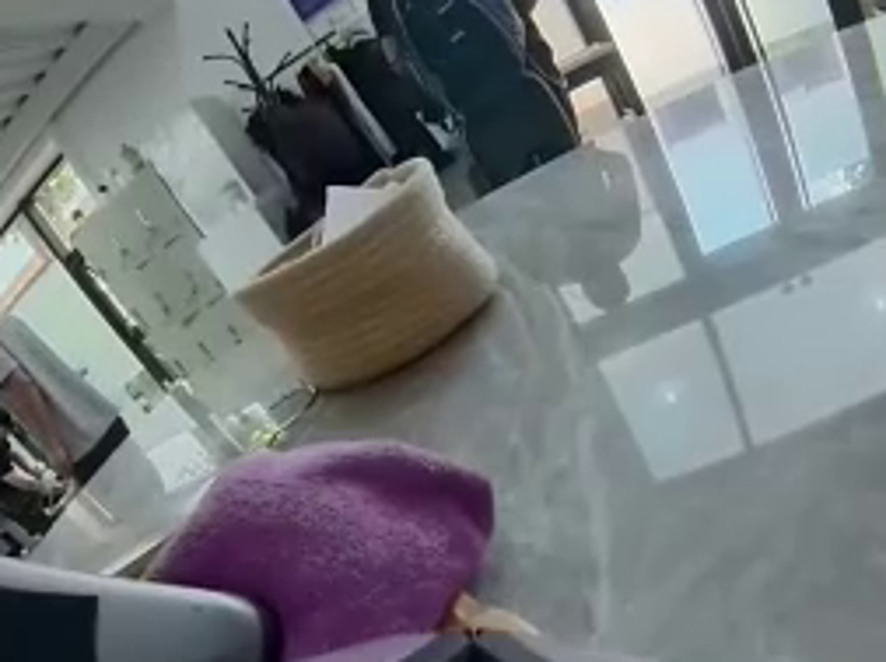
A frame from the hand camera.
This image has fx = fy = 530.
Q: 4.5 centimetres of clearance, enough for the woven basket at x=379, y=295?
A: no
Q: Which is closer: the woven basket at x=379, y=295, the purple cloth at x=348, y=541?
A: the purple cloth
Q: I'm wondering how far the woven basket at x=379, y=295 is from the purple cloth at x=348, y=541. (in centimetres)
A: about 18.8 centimetres
